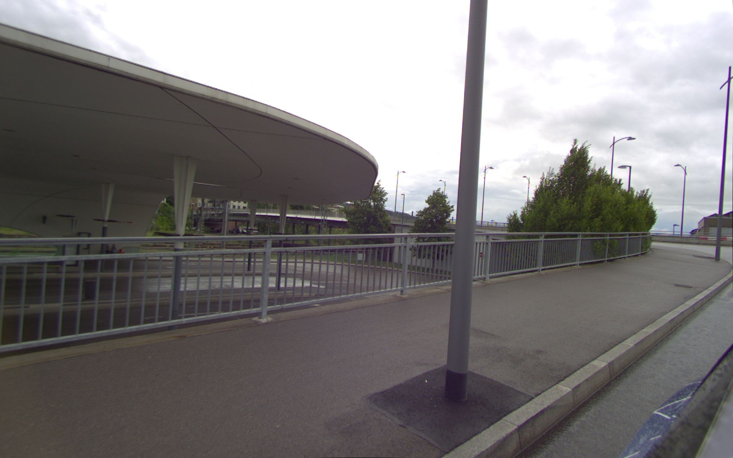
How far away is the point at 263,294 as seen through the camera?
82.2 ft

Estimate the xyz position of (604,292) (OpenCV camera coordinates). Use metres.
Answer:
(4.68, 1.26, 7.30)

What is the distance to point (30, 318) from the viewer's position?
1644 centimetres

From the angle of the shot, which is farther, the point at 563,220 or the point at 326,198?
the point at 326,198

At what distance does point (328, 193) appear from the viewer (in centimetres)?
2474

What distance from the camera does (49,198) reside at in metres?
34.9

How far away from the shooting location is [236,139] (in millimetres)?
11410

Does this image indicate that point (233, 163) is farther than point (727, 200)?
No

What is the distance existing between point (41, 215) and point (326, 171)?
33.3 meters

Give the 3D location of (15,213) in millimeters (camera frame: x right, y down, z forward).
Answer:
(-30552, -949, 33493)

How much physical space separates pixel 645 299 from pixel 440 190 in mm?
45312

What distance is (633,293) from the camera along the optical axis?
7.42 metres

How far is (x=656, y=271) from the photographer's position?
10.8m

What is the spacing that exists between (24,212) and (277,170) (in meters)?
32.4

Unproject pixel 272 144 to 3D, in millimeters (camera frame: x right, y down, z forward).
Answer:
(-2844, -2477, 12078)

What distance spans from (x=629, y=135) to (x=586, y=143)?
80.1 ft

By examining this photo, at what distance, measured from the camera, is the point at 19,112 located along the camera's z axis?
9089 mm

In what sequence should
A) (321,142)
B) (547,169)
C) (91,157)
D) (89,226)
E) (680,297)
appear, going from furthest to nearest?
(89,226) → (91,157) → (547,169) → (321,142) → (680,297)

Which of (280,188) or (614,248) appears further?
(280,188)

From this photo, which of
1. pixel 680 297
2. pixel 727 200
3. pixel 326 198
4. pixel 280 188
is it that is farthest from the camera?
pixel 326 198

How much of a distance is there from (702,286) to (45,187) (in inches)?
1767

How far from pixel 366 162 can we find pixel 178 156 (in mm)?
7074

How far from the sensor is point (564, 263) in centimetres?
1030
